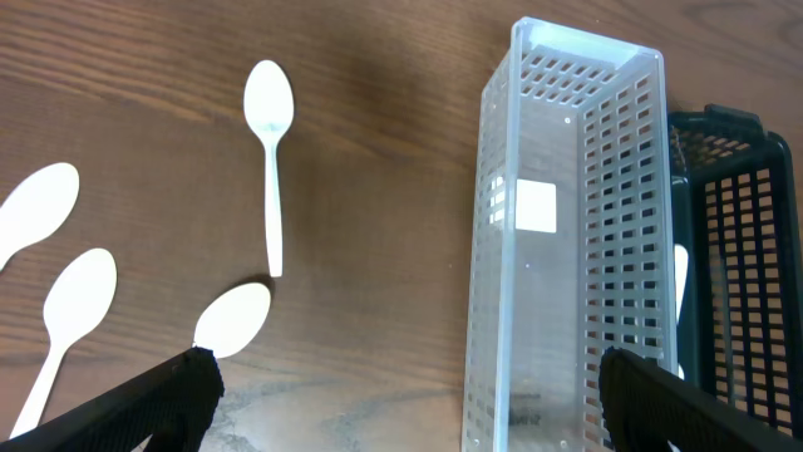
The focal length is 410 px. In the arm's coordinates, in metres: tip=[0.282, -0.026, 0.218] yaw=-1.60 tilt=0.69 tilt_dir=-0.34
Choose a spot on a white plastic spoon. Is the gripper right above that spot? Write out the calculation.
White plastic spoon: at (38, 206)
Where the gripper would land: (330, 326)
Gap right in the picture ≈ -0.205 m
Gap up in the picture ≈ 0.081 m
Picture right, in the arm's axes = (cos(yaw), sin(yaw)) = (cos(-1.60), sin(-1.60)) = (-0.029, -1.000)
Picture up, in the arm's axes = (-sin(yaw), cos(yaw)) = (1.000, -0.029)
Move = gap right × picture right + gap up × picture up = -0.205 × (-0.029, -1.000) + 0.081 × (1.000, -0.029) = (0.087, 0.203) m
Goal = tip + move = (0.282, -0.026) + (0.087, 0.203) = (0.369, 0.177) m
Distance to move = √(0.087² + 0.203²) = 0.221 m
Lined up (within 0.02 m)? 0.221 ≥ 0.02, so no
